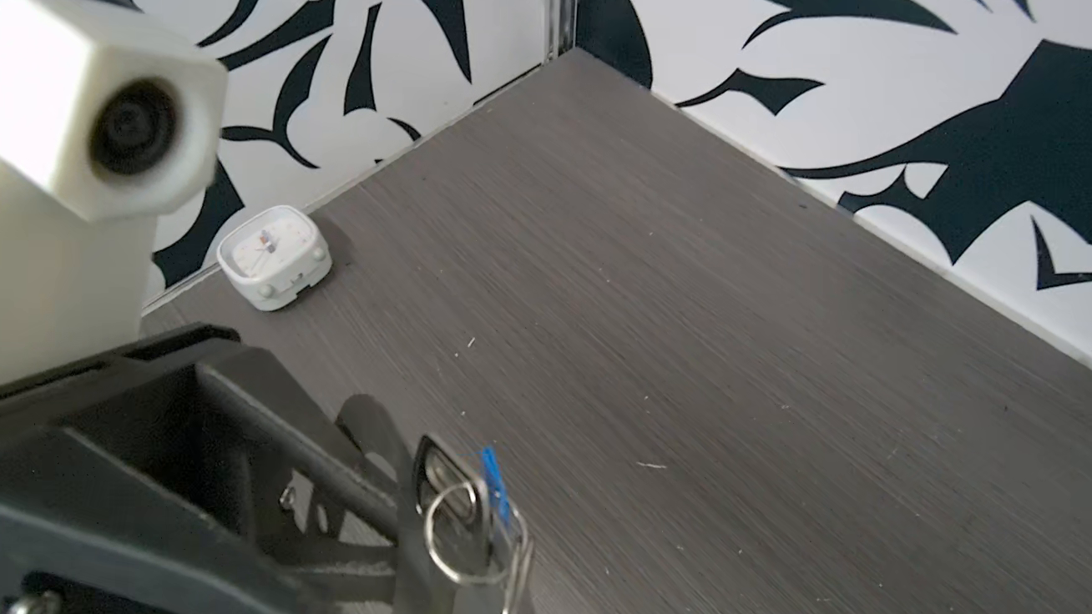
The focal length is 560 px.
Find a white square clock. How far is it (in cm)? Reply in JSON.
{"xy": [271, 254], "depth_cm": 53.4}
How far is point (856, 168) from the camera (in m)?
0.570
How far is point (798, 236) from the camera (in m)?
0.560
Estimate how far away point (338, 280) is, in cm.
56.1
